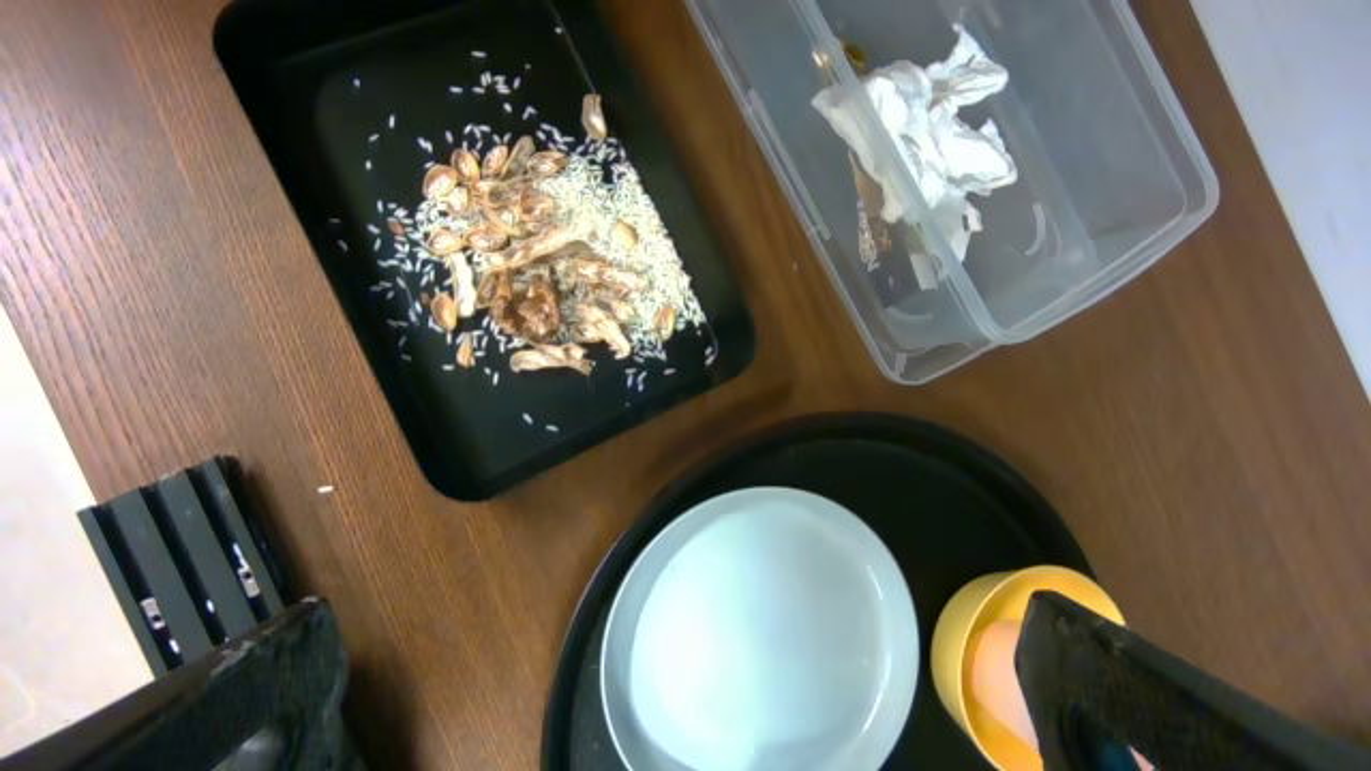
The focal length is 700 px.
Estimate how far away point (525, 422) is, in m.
0.380
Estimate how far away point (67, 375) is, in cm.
32.8
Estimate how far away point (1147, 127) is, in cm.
40.6
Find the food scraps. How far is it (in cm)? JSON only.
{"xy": [536, 255], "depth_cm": 38.4}
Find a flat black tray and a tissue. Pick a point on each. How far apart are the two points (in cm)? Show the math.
Flat black tray: at (322, 129), depth ≈ 36.7 cm
Tissue: at (922, 118), depth ≈ 41.4 cm
Difference across the image ≈ 33.5 cm
Depth difference = 41.4 - 36.7 = 4.7 cm
Straight-line distance = √(difference across the image² + depth difference²) = √(33.5² + 4.7²) = 33.8 cm
